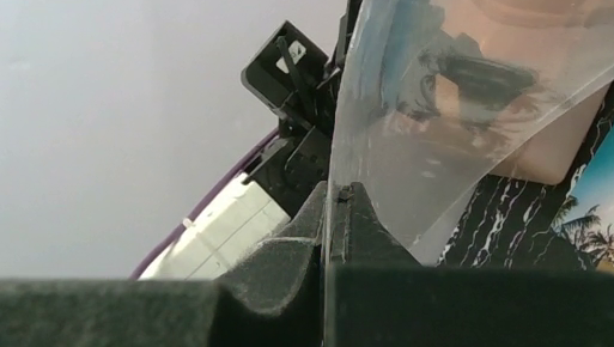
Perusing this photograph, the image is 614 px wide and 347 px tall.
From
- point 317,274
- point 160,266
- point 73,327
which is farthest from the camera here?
point 160,266

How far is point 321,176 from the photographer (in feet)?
1.48

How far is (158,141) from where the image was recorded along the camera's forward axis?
2.438 feet

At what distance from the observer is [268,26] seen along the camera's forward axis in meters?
0.75

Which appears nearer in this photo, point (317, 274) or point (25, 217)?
point (317, 274)

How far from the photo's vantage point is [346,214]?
11.4cm

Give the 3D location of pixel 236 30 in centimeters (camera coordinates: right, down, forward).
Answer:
(-10.0, -20.5, 74.4)

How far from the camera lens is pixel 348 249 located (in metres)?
0.09

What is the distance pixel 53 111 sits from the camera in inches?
27.99

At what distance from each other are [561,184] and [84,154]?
2.103 feet

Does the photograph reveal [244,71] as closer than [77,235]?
Yes

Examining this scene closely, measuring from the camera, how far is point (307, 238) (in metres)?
0.10

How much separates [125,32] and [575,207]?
2.078 feet

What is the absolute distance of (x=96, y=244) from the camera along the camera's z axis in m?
0.74

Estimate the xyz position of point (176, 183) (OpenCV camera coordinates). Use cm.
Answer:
(-18.0, 1.3, 75.6)

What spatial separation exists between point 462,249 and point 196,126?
1.448 feet

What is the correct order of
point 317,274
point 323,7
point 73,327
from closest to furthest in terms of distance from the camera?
point 73,327
point 317,274
point 323,7

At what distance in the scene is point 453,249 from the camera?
0.82 metres

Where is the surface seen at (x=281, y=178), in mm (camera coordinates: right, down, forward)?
(-20, 4, 447)

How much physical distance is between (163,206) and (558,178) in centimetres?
54.2

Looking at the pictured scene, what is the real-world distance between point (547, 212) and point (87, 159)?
2.032ft

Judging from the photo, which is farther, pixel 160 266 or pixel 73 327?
pixel 160 266
